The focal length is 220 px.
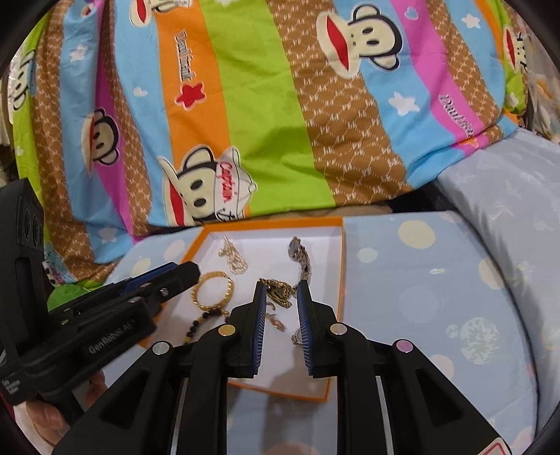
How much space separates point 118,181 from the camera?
48.7cm

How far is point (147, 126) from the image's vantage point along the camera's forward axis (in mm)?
364

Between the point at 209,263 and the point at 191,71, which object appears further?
the point at 191,71

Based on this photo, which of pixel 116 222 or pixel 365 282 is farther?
pixel 116 222

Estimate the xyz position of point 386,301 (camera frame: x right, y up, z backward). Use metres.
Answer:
(0.104, -0.065, -0.189)

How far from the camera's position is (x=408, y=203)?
32.6 cm

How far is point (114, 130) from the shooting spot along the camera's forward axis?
0.44m

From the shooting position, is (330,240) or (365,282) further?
(330,240)

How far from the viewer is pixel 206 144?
0.39 m

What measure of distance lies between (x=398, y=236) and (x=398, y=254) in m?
0.03

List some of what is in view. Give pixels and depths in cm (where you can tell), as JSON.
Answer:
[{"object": "watch", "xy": [300, 257], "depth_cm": 25.5}, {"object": "gold chain", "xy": [278, 288]}]

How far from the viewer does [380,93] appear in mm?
322

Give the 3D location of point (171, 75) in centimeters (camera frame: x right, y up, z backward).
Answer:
(-24.7, 35.9, -34.0)

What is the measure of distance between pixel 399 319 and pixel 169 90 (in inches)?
22.21

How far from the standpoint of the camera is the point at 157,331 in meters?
0.23

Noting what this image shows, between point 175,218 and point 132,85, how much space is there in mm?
353

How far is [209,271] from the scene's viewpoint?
28.7 centimetres

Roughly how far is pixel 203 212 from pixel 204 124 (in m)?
0.18
